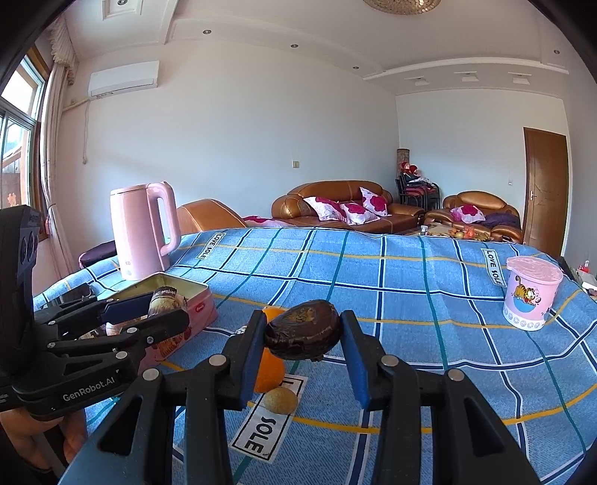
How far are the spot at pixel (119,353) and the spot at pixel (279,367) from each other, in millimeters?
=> Roughly 135 millimeters in a straight line.
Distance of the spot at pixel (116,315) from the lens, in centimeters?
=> Depth: 13.7 centimeters.
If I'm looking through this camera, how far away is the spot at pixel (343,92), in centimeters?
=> It's about 289.9 centimeters away.
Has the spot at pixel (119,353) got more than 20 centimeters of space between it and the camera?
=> No.
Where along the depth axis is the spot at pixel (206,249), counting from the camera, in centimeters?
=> The camera is 51.9 centimeters from the spot at pixel (206,249).
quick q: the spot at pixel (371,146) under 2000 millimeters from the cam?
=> No.
